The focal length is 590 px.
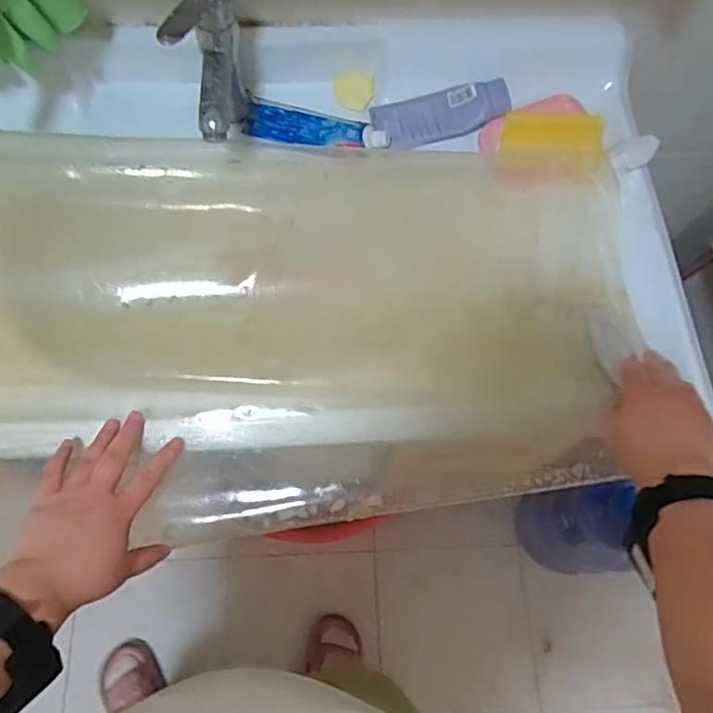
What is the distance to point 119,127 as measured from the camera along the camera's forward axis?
2.348ft

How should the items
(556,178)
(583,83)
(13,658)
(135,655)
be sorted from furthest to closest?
(135,655) > (583,83) > (556,178) > (13,658)

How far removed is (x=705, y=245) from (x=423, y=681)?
947mm

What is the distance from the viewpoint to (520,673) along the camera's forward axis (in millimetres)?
1163

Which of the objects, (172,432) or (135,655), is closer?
(172,432)

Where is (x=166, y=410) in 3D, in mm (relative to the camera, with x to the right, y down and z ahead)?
(-184, 52, 574)

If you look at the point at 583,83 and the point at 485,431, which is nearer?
the point at 485,431

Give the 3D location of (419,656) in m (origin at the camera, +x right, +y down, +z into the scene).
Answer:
(0.125, 0.599, 1.184)

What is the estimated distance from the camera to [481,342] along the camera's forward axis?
0.609 metres

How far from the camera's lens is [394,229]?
59.5cm

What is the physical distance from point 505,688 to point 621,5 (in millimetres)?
1152

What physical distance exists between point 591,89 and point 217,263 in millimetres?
476

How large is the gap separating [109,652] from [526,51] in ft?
3.981

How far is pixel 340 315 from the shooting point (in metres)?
0.593

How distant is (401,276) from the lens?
60.5 centimetres

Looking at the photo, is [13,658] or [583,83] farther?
[583,83]

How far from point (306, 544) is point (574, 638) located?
1.818 feet

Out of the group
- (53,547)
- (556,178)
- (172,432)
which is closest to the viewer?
(53,547)

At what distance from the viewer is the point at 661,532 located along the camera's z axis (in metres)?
0.408

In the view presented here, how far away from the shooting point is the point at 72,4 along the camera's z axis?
0.570 meters

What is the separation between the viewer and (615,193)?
616mm

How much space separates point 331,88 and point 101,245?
1.102 feet

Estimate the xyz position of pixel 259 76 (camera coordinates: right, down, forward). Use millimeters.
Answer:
(-112, -324, 686)
